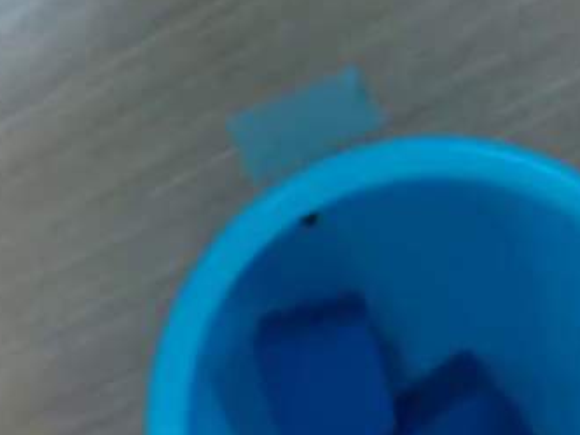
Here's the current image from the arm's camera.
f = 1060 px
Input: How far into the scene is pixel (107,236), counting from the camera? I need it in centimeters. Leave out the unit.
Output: 25.6
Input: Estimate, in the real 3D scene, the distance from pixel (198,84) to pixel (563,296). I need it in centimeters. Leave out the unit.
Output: 9.6
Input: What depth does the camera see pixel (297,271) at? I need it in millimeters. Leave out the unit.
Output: 253
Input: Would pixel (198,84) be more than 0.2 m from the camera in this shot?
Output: Yes
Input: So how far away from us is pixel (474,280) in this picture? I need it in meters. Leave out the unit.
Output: 0.253
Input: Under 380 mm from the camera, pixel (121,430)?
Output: Yes
